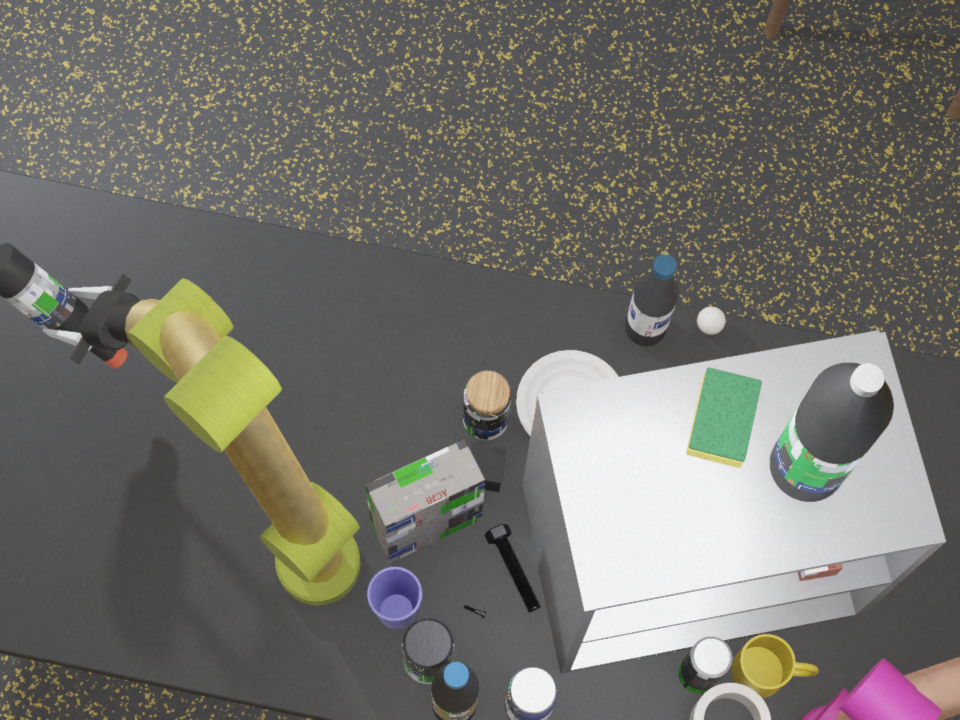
<question>depth of pixel 613,421
Use metres. Just the number.</question>
<answer>2.07</answer>
<question>Is the sponge at 724,417 more remote from the camera than pixel 503,296?</question>
<answer>no</answer>
<question>how far apart the mug at 767,665 and the sponge at 724,417
Use metres. Just the number.</question>
<answer>0.50</answer>
